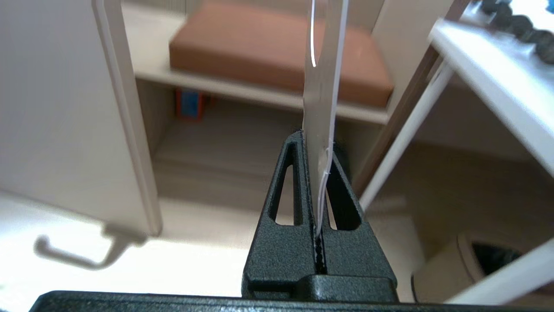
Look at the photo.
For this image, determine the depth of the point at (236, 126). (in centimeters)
127.7
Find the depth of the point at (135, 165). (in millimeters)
689
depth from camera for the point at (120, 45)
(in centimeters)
51.1
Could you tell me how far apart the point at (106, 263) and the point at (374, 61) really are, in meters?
1.102
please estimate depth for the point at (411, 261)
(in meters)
1.057
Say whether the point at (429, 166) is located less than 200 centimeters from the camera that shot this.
yes
